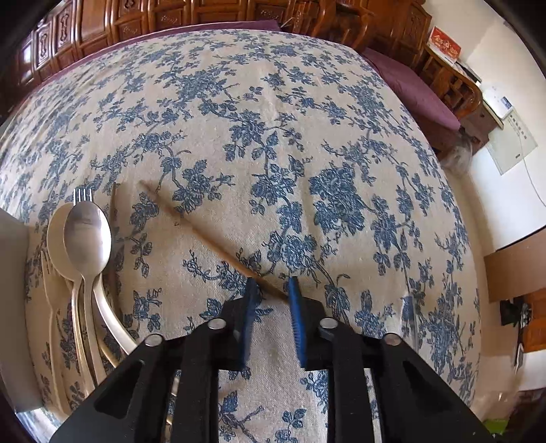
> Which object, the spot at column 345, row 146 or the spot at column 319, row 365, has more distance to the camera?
spot at column 345, row 146
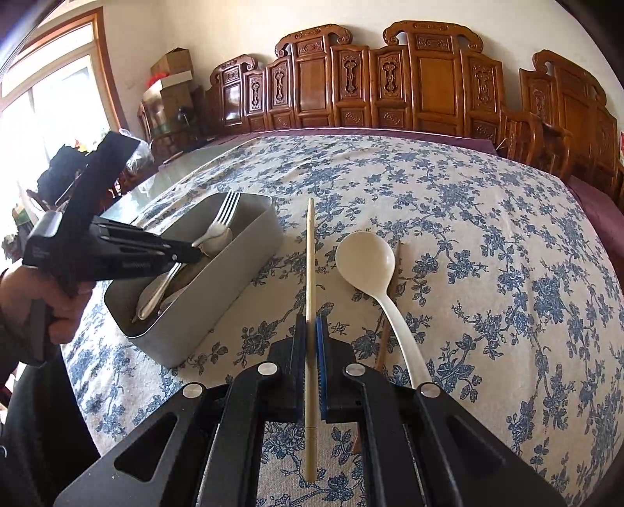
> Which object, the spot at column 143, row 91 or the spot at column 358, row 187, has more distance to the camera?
spot at column 143, row 91
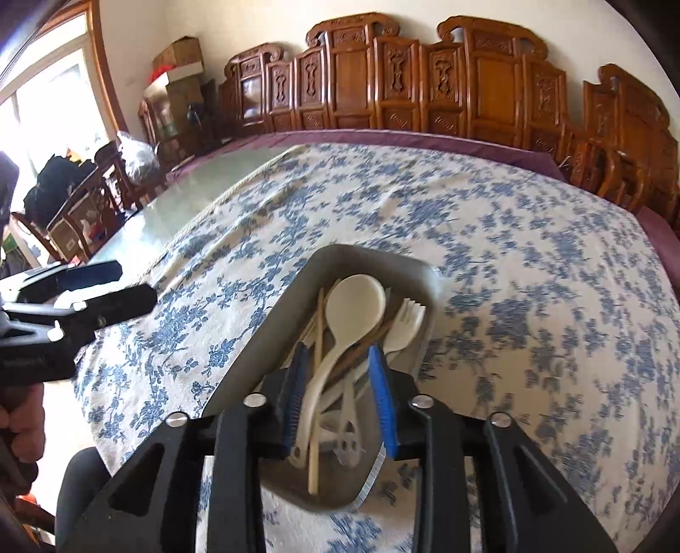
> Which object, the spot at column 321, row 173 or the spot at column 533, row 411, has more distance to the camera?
spot at column 321, row 173
